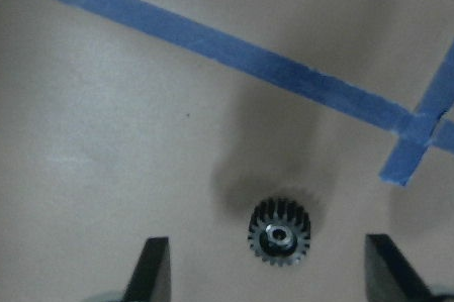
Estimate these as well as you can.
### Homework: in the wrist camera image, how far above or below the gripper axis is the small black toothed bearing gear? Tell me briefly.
12 mm up in the tool frame.

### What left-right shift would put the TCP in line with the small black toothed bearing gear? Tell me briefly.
5 mm to the right or so.

